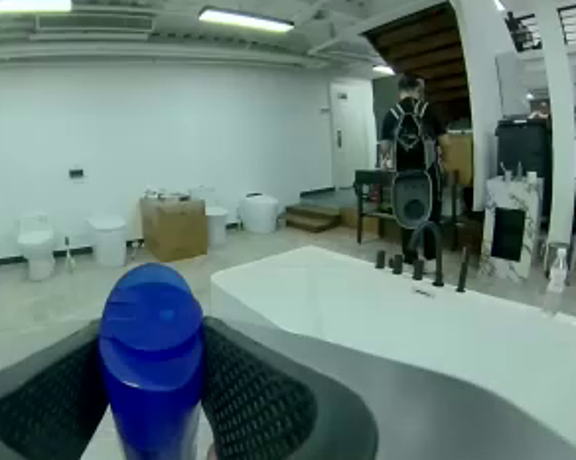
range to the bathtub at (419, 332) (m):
1.07
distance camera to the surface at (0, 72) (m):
1.95
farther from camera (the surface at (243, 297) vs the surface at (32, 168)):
surface at (32, 168)
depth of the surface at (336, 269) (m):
1.59
